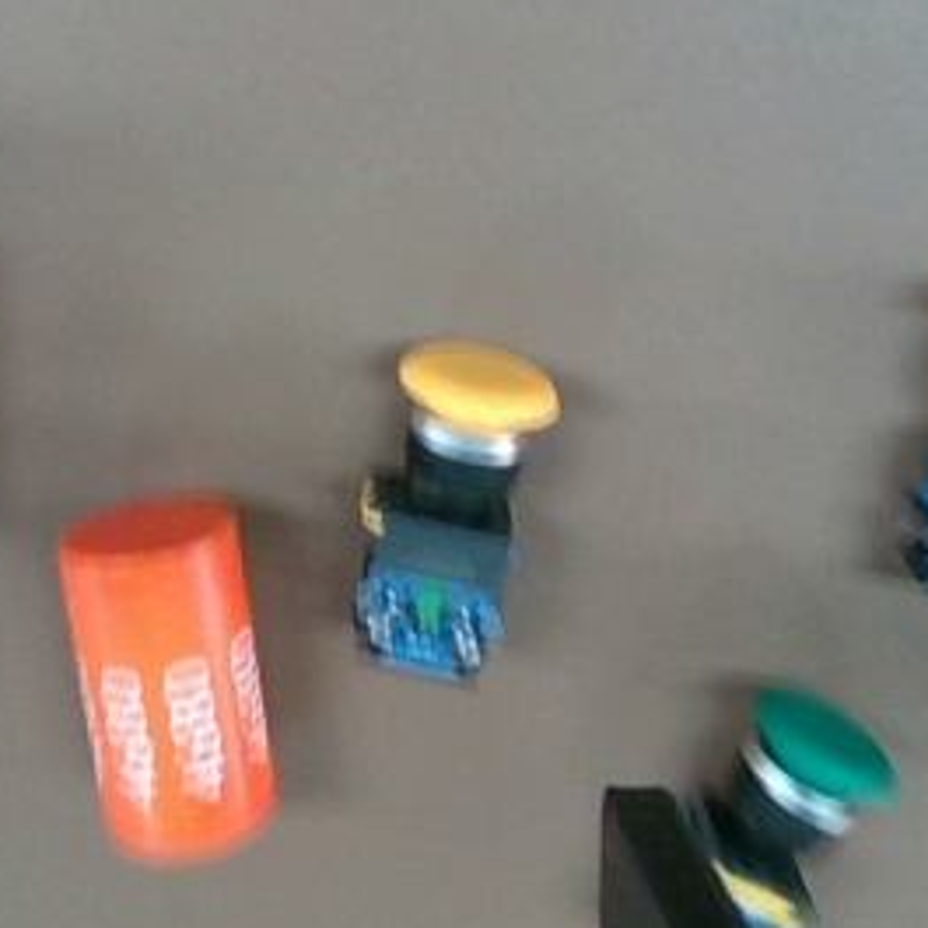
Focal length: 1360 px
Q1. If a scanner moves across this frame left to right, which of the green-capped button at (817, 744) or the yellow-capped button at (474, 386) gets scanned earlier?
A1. The yellow-capped button.

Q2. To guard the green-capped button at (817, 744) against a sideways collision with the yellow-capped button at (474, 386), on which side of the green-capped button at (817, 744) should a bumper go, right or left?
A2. Left.

